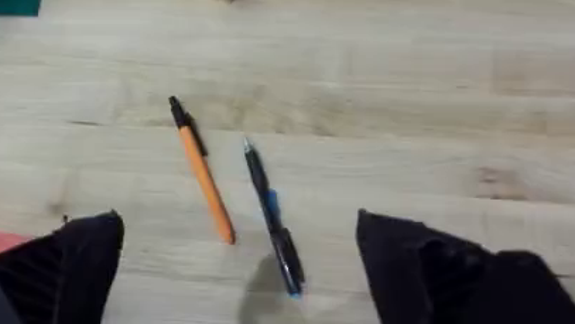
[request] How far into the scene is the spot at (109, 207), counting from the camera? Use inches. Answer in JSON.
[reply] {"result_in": 17.8}
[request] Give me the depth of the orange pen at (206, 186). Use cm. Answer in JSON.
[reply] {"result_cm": 44.6}
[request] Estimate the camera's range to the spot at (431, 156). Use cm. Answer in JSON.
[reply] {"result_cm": 44.9}
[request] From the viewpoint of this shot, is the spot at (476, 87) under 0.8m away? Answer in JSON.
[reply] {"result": true}
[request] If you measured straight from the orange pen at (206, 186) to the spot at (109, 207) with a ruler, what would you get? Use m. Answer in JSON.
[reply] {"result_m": 0.093}
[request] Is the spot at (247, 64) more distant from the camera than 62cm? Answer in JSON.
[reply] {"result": false}
